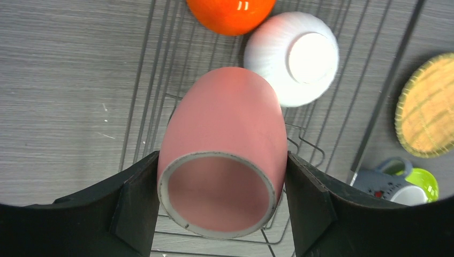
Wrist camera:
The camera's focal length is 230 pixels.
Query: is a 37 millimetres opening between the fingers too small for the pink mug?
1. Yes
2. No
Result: 1
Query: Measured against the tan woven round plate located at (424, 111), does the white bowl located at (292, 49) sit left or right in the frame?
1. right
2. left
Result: 2
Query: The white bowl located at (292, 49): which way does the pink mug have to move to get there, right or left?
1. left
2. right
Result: 2
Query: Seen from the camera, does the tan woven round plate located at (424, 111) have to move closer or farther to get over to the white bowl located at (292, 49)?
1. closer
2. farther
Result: 1
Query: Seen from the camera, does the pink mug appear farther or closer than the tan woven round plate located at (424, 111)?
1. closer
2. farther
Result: 1
